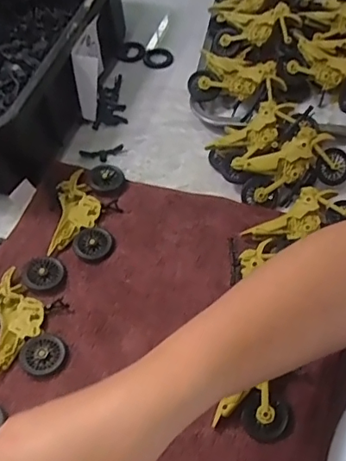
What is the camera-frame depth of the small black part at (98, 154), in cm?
57.2
